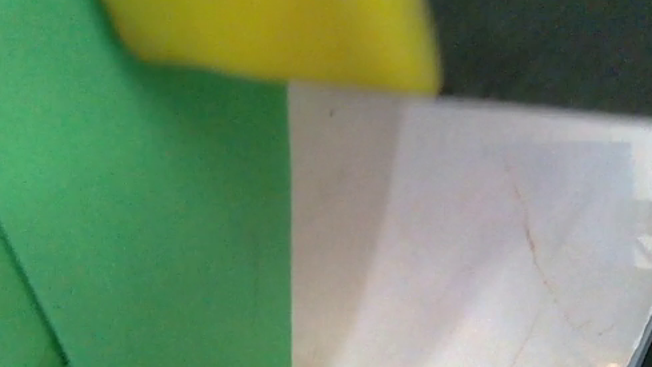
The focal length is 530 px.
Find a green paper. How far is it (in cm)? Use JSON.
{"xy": [132, 178], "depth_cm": 6.3}
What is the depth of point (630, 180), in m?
0.22
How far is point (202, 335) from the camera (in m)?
0.07
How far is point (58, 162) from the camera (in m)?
0.06
